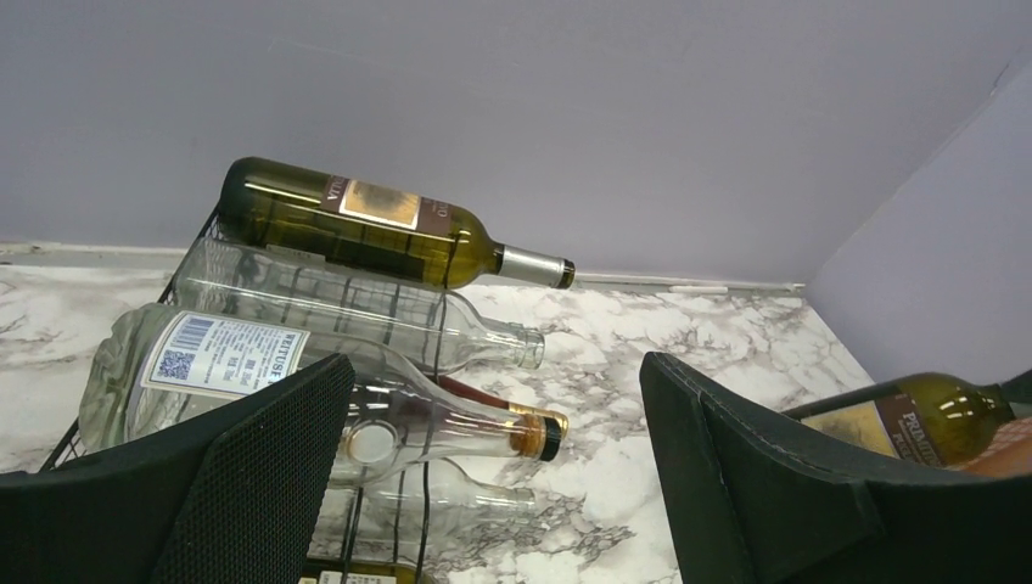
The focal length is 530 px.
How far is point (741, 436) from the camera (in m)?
0.089
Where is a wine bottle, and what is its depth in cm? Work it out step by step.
Pixel: (381, 230)
Edge pixels: (220, 193), (573, 274)
Apparent size = sqrt((573 - 220)^2 + (274 - 193)^2) = 362 px
Physical size: about 29.2 cm
Depth = focal length * physical size / apparent size = 530 * 29.2 / 362 = 42.8 cm
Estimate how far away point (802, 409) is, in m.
0.478
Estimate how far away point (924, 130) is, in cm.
75.0
